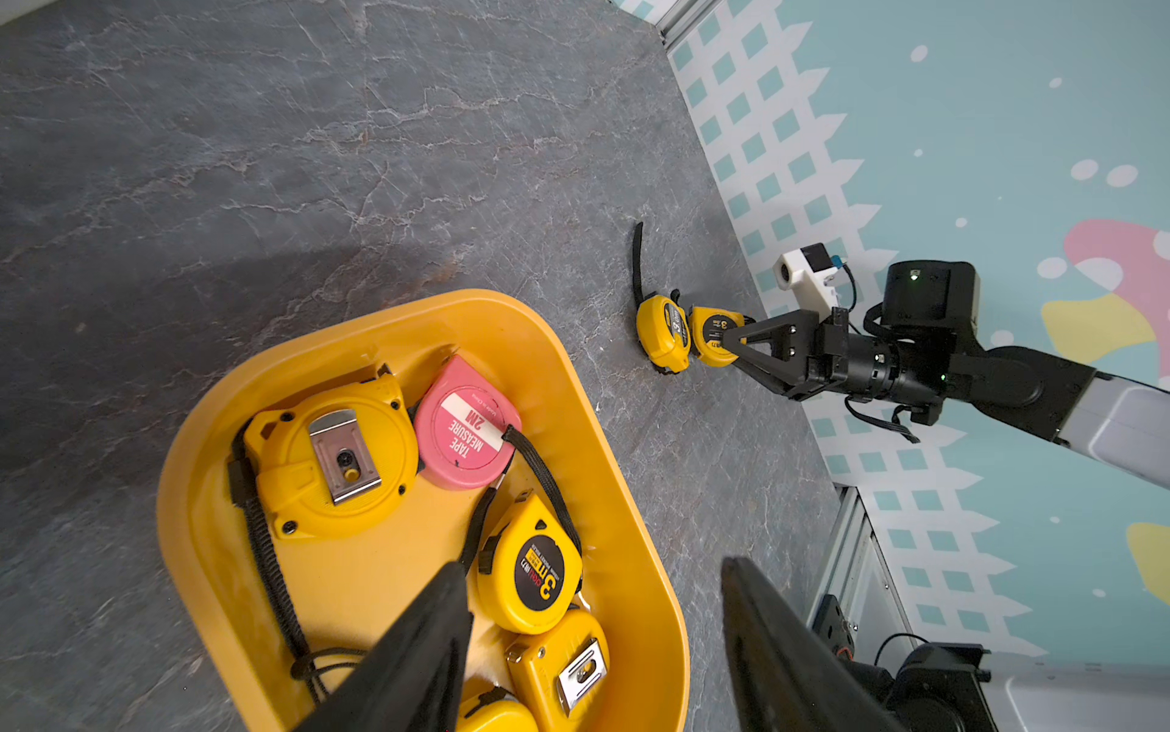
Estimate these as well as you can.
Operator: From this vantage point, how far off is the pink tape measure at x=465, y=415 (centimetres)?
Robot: 22 cm
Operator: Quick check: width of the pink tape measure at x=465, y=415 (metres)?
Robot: 0.06 m
